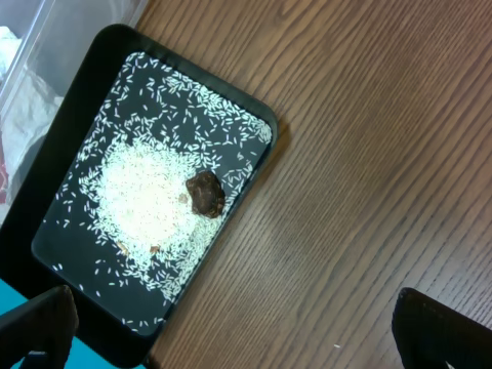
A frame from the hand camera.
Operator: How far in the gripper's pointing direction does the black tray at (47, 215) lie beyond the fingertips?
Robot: Approximately 9 inches.
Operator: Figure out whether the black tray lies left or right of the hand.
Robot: Left.
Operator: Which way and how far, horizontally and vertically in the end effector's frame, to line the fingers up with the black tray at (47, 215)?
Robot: Left: 8 inches, then down: 4 inches.
